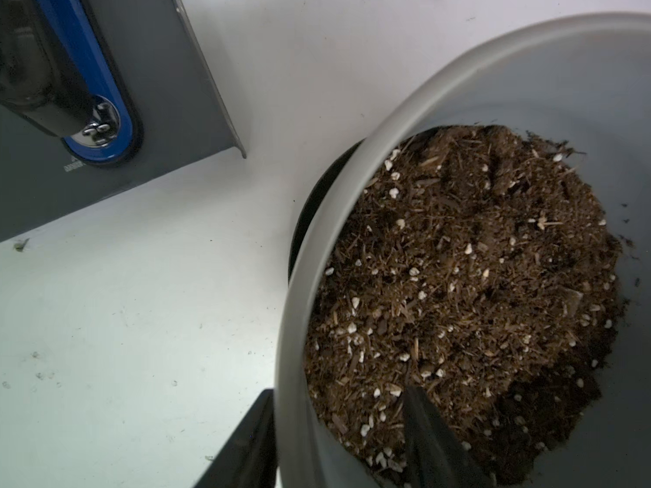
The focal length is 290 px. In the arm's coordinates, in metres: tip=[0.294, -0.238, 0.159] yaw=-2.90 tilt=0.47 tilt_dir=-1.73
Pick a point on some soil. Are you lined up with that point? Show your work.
Soil: at (467, 299)
Where the gripper would land: (310, 295)
Offset right in the picture ≈ 0.076 m
Offset up in the picture ≈ 0.017 m
Picture right, in the arm's axes = (cos(yaw), sin(yaw)) = (cos(-2.90), sin(-2.90)) = (-0.971, -0.239)
Picture up, in the arm's axes = (-sin(yaw), cos(yaw)) = (0.239, -0.971)
Move = offset right × picture right + offset up × picture up = 0.076 × (-0.971, -0.239) + 0.017 × (0.239, -0.971) = (-0.070, -0.035) m
New position = tip + move = (0.294, -0.238) + (-0.070, -0.035) = (0.224, -0.273) m
Length of the move = √((-0.070)² + (-0.035)²) = 0.078 m
Lined up (within 0.02 m)? 0.078 ≥ 0.02, so no
